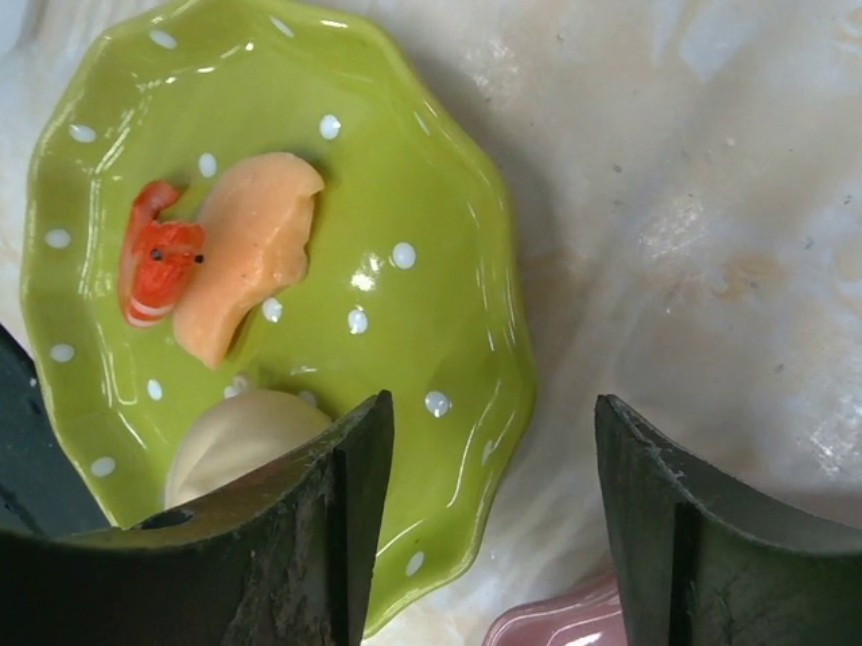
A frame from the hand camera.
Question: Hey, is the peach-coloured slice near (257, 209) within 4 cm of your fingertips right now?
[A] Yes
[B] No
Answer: B

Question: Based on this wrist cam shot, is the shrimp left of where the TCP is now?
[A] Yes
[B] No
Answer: A

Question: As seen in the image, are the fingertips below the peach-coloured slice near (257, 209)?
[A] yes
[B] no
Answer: A

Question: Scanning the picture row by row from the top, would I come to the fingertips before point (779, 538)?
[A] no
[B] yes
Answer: B

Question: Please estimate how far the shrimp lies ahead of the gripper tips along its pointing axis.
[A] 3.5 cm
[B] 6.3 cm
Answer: A

